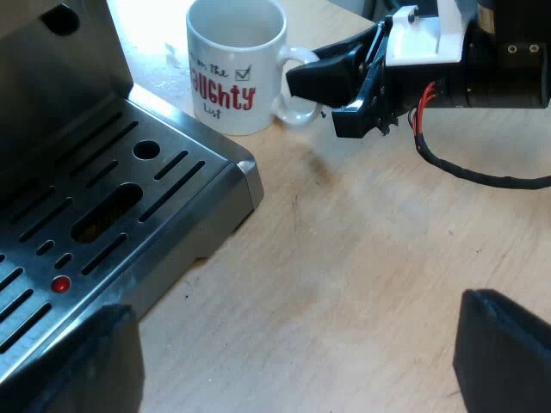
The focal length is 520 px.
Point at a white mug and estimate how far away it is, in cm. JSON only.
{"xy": [239, 52], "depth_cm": 39.2}
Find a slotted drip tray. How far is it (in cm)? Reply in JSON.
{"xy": [112, 182], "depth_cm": 35.6}
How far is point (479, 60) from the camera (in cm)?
32.3
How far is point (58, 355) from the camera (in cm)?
9.1
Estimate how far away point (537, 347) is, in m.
0.088
